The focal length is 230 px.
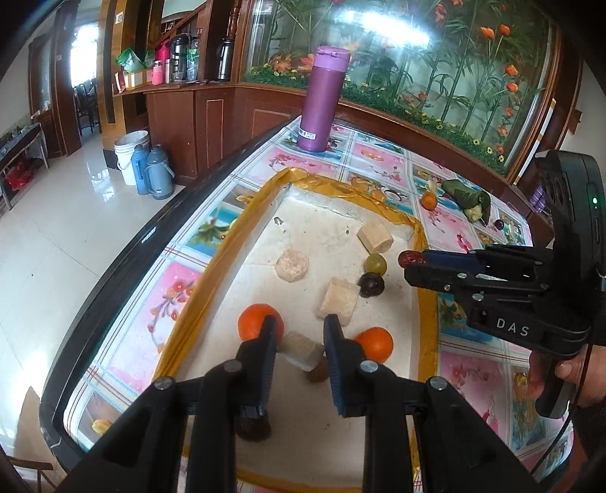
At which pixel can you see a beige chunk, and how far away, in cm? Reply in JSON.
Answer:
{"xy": [301, 350], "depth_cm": 12.1}

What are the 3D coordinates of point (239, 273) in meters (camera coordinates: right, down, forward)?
(-0.056, 0.011, 0.211)

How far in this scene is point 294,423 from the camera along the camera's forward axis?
0.456 ft

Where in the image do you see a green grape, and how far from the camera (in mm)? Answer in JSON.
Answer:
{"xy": [375, 263], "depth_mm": 230}

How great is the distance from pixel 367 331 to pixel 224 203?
0.714 ft

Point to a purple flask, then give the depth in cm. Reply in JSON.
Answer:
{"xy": [321, 100], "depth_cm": 34.6}

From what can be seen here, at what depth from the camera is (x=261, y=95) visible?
105.1 centimetres

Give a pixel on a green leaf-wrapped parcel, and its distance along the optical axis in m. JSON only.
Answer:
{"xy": [467, 199], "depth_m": 0.391}

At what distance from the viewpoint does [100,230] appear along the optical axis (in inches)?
43.21

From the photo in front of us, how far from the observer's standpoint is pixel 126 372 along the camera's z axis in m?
0.13

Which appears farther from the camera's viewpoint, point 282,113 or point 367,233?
point 282,113

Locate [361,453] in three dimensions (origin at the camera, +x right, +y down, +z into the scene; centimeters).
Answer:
(4.7, 14.5, 12.7)

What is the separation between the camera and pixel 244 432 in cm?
11.6

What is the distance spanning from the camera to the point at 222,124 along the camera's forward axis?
1.20 meters

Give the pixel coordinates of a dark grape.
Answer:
(499,224)

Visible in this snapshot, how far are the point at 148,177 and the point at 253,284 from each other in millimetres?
1522

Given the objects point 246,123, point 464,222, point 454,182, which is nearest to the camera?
point 464,222

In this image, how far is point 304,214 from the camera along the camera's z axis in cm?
27.8

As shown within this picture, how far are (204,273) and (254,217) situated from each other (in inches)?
3.24

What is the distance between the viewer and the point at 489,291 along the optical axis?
103 millimetres

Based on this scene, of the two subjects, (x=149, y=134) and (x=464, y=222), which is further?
(x=149, y=134)

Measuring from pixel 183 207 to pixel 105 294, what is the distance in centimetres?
14.0
